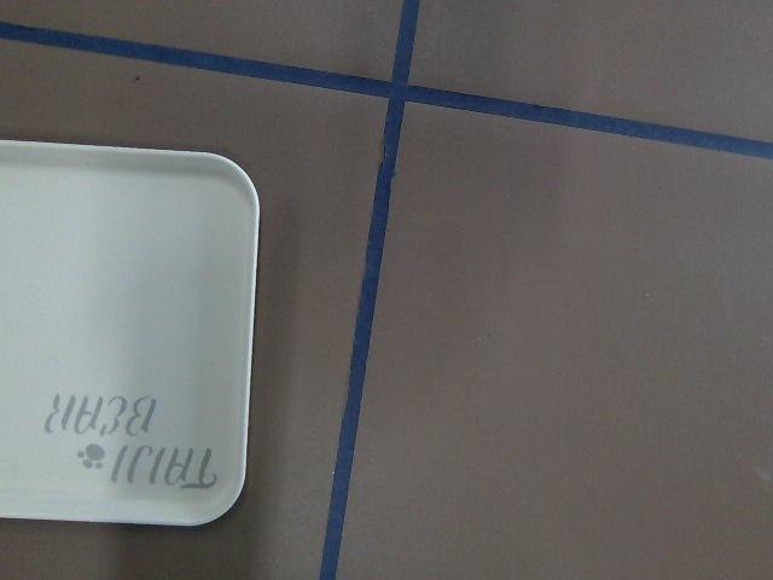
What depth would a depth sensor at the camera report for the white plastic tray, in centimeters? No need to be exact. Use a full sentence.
The white plastic tray sits 34 centimetres from the camera.

